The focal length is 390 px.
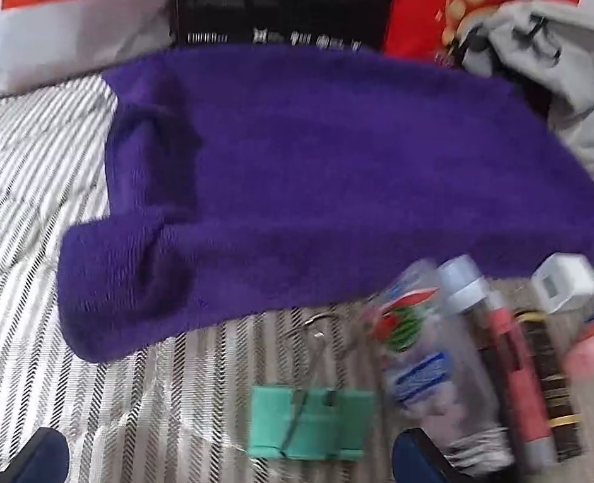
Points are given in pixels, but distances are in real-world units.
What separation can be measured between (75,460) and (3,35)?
1.127ft

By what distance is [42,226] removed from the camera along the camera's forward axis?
181 mm

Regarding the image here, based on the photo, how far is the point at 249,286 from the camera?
15.0 cm

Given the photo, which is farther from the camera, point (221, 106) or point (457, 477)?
point (221, 106)

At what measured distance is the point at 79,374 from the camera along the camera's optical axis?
0.128 meters

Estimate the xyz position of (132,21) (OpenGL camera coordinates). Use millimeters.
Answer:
(-137, 214, -296)

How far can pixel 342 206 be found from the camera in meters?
0.207

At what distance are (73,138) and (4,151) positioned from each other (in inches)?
2.35

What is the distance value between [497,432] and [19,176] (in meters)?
0.294

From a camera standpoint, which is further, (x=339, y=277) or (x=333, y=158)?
(x=333, y=158)

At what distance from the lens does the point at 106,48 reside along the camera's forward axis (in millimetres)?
296

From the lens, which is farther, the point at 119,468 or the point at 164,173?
the point at 164,173

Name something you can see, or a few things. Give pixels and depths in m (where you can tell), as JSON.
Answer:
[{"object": "clear pill bottle", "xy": [434, 362]}, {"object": "purple towel", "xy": [333, 173], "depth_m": 0.225}, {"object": "green binder clip", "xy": [309, 422], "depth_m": 0.118}, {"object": "red tube", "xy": [519, 375], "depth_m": 0.146}, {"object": "black-gold tube", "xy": [551, 381], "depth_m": 0.147}]

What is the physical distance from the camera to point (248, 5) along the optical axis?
0.333m

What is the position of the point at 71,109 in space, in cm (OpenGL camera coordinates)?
(-17.8, 11.9, -27.0)

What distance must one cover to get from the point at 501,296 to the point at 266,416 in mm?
142

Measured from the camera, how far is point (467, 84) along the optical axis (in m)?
0.330

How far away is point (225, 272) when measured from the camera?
144mm
